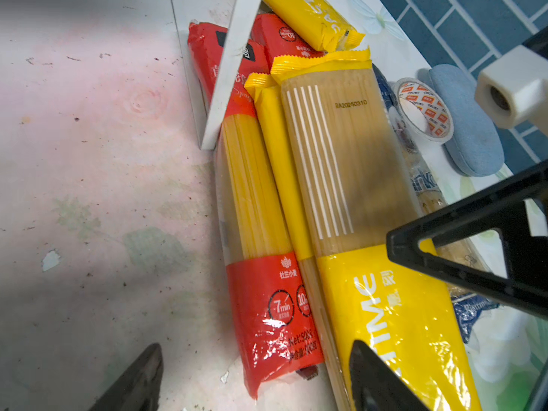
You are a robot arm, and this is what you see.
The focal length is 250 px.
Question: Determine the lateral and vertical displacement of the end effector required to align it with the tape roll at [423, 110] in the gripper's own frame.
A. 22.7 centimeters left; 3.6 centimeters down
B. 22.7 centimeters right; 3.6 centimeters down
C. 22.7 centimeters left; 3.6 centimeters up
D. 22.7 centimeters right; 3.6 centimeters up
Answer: D

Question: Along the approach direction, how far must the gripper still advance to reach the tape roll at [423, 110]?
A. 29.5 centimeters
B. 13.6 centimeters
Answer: A

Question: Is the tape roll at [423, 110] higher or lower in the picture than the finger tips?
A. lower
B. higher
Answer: B

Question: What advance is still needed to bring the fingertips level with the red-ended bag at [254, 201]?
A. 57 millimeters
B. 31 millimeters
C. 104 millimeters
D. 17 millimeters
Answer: C

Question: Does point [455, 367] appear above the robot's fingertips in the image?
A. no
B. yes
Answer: A

